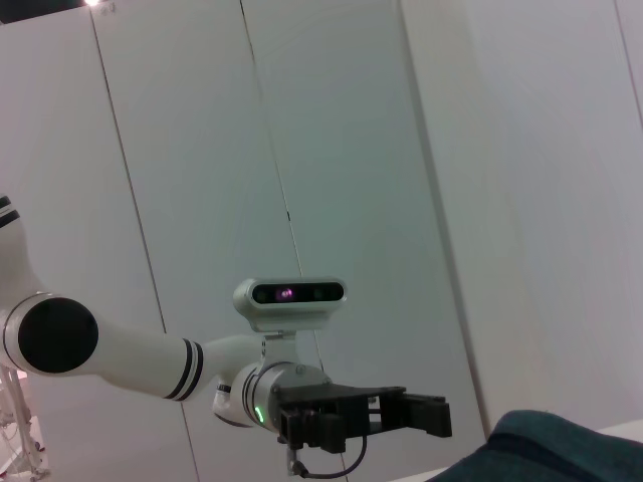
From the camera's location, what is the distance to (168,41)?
5.396 ft

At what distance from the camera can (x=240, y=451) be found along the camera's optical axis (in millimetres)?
1588

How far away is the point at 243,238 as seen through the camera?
5.364 feet

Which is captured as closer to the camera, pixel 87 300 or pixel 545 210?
pixel 545 210

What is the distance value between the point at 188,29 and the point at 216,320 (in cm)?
78.4

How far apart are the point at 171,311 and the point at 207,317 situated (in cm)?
9.7

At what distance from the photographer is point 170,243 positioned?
1634 mm

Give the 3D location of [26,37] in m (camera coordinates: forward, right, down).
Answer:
(1.628, -0.800, -0.546)

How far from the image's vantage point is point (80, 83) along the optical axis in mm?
1640

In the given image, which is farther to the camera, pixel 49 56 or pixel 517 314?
pixel 49 56

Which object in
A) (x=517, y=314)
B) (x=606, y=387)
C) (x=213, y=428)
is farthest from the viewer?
(x=213, y=428)

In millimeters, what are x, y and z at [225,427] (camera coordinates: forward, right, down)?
(1588, -266, 479)

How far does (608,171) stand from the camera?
2.605ft

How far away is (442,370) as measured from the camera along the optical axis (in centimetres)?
157.7

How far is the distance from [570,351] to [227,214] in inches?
37.93

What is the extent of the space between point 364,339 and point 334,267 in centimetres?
20.6

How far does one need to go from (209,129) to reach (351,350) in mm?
707

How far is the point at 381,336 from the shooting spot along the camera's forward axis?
62.77 inches

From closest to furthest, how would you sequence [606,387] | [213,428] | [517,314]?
[606,387] < [517,314] < [213,428]

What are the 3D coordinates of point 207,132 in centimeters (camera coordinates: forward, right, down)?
(164.8, -32.6, -30.1)

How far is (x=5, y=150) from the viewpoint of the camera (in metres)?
1.62

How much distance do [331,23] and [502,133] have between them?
754 millimetres
